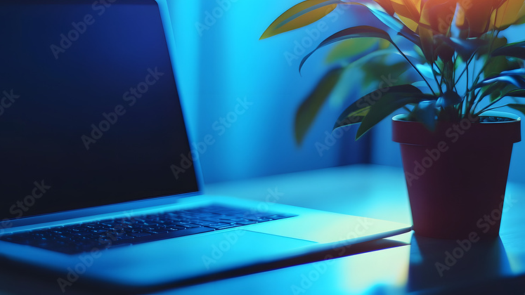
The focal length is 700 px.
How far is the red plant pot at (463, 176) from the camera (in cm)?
83.4
